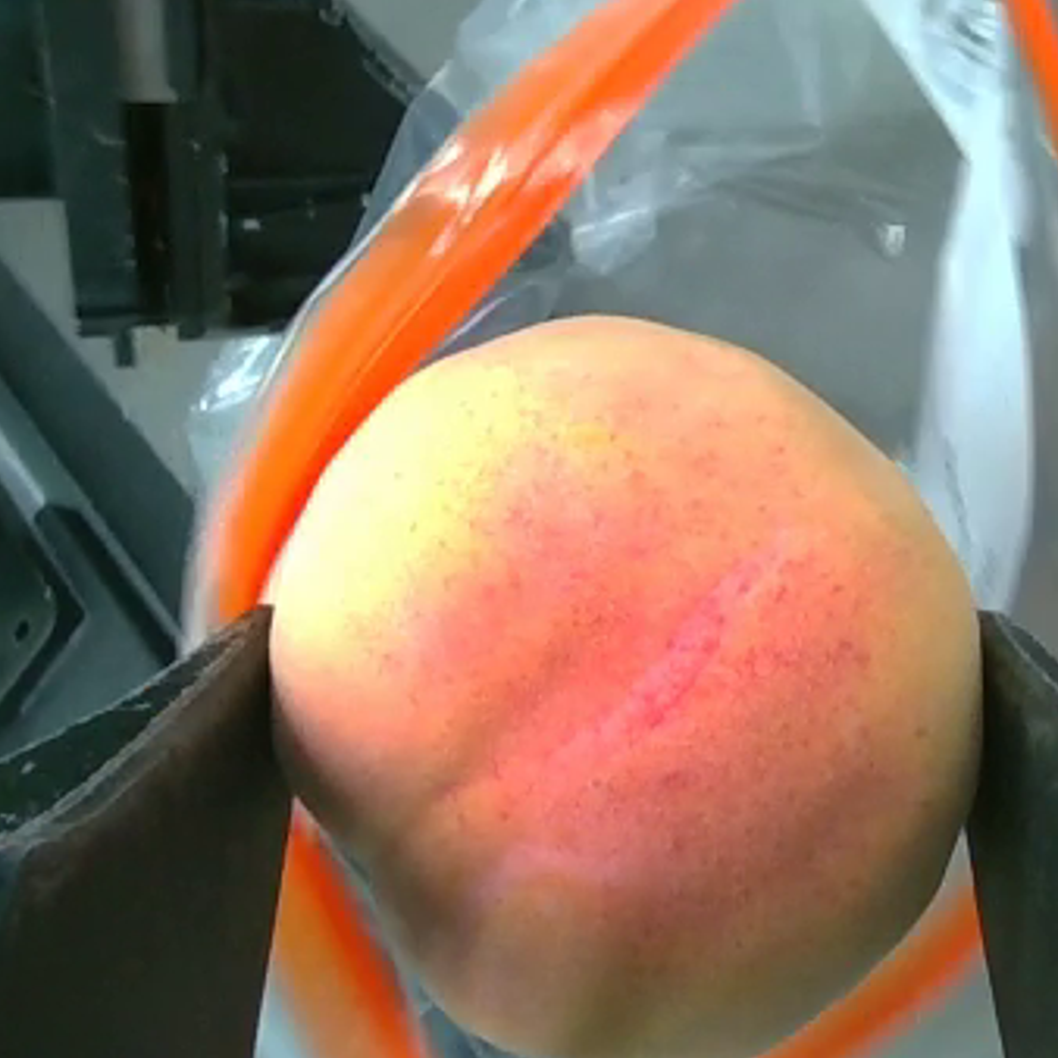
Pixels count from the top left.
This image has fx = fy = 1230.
A grasp on the peach @ 624,630 requires a jaw opening of about 6.4 centimetres.
